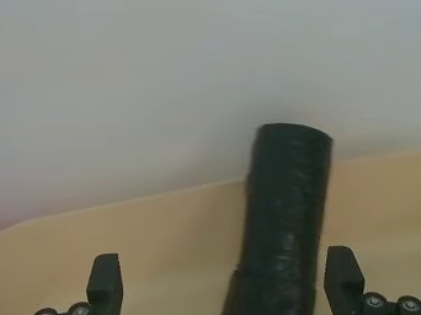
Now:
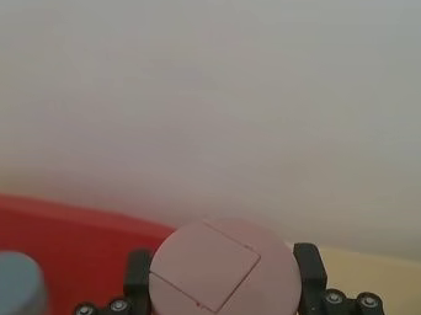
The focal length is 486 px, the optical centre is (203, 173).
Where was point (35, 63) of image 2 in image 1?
out of view
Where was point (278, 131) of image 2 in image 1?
[12, 122]
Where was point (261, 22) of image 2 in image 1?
out of view
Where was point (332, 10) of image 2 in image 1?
out of view
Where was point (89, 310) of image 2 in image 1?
on the gripper
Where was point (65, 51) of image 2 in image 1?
out of view
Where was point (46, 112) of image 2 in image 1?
out of view
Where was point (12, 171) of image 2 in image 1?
out of view
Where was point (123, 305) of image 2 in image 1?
on the gripper
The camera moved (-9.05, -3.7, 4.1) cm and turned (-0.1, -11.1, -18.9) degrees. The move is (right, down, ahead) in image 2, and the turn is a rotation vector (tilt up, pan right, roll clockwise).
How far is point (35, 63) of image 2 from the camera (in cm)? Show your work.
Same point in image 1: out of view, so can't triangulate
Estimated depth ≈ 31.9 cm
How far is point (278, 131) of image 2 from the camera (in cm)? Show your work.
Same point in image 1: (12, 122)
Lens distortion: small
With the camera's turn undone = (12, 122) rotated by (0.1, 11.1, 18.9) degrees = (138, 82)
Parallax in x = 138 − 278 = -140 px
Pixels from centre = 138 − 203 = -65 px
Depth = (focal length × move right − pixels from centre × move ahead) / parallax = (486 × (-9.05) − (-65) × 4.1) / (-140) = (-4398.3 − (-266.5)) / (-140) = -4131.8 / (-140) = 29.5 cm
